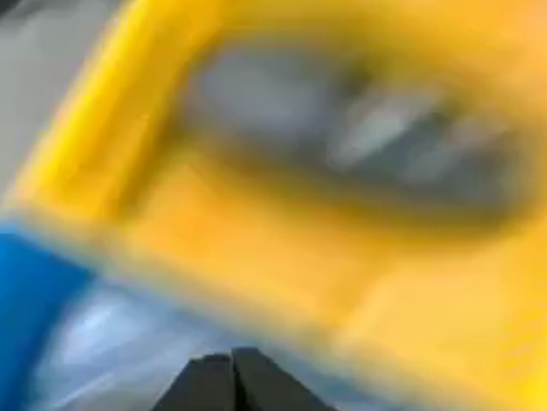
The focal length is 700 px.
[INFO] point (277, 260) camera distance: 0.233 m
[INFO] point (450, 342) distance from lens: 0.219 m
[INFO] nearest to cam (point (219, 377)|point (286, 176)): Point (219, 377)
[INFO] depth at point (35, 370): 0.213 m
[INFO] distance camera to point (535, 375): 0.181 m
